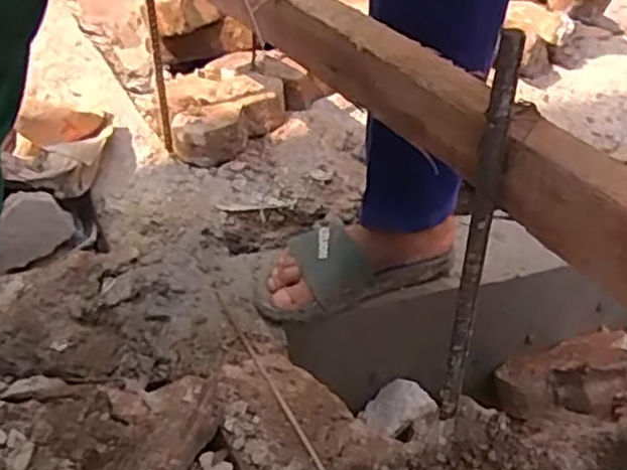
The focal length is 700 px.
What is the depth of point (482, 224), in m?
0.502
